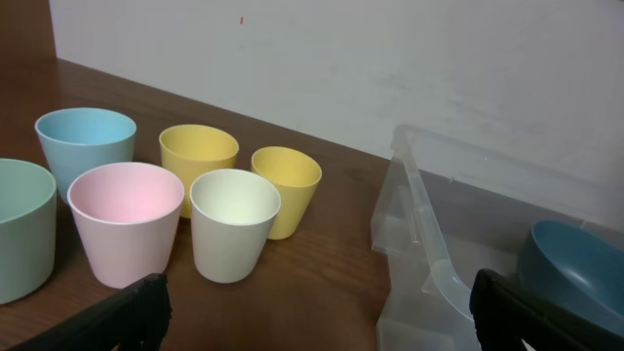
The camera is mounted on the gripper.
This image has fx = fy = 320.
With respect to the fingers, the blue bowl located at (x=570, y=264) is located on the right.
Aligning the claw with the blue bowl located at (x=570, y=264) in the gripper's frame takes 30.6 cm right and 18.6 cm down.
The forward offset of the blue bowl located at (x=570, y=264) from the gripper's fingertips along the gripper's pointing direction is 21.8 cm.
